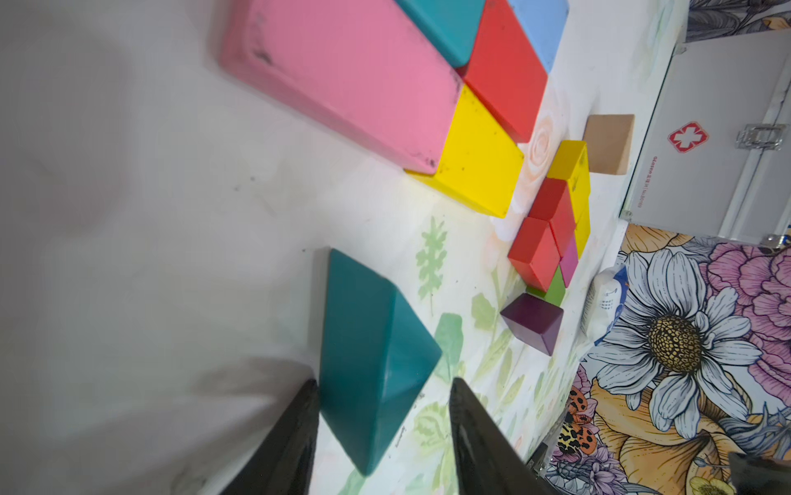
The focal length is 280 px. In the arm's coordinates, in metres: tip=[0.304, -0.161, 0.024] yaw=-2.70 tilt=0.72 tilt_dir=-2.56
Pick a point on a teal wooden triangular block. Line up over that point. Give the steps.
Teal wooden triangular block: at (372, 356)
Going straight down, the gripper lands at: (358, 366)
Offset right in the picture ≈ -0.010 m, ignoring height (the point only appears right of the landing spot because of the viewpoint)
Offset up in the picture ≈ 0.026 m
Picture right, in the arm's axes = (cos(yaw), sin(yaw)) = (cos(-2.70), sin(-2.70)) = (-0.904, -0.427)
Picture up, in the arm's axes = (-sin(yaw), cos(yaw)) = (0.427, -0.904)
Move = offset right × picture right + offset up × picture up = -0.010 × (-0.904, -0.427) + 0.026 × (0.427, -0.904) = (0.020, -0.019) m
New position = tip + move = (0.304, -0.161) + (0.020, -0.019) = (0.324, -0.180) m
Distance to move = √(0.020² + (-0.019)²) = 0.028 m
Lined up already (within 0.02 m)? 0.028 ≥ 0.02, so no
